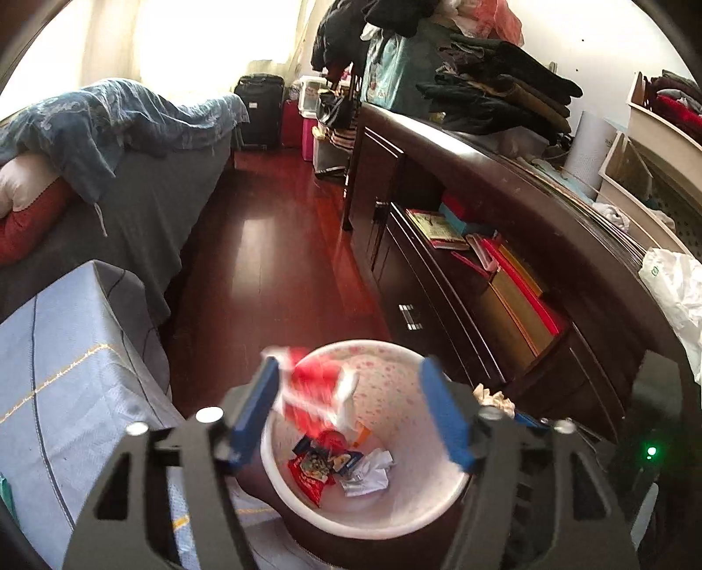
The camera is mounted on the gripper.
Question: What is the distance between the camera and the spot at (202, 365)? Reply in plain English.
Answer: About 68.0 centimetres from the camera.

Question: So how far away from us is the spot at (135, 287) in this picture? Reply in plain English.
Answer: Looks like 34.4 centimetres.

Question: How far is the spot at (382, 167) from me, looking through this camera? Reply in plain English.
Answer: That's 81.0 centimetres.

Question: How far back from the lens is the spot at (429, 461)? Reply in plain English.
Answer: I'd say 29.9 centimetres.

Question: Depth check: which is nearer the camera, the spot at (233, 82) or the spot at (343, 365)? Reply in plain English.
Answer: The spot at (343, 365), it seems.

Question: How far is it from the spot at (429, 461) over to the spot at (233, 82)? Reply in plain English.
Answer: That's roughly 297.4 centimetres.

Question: Can you estimate how far the spot at (382, 167) is from the spot at (343, 365)? Reply in plain English.
Answer: 70.4 centimetres or so.

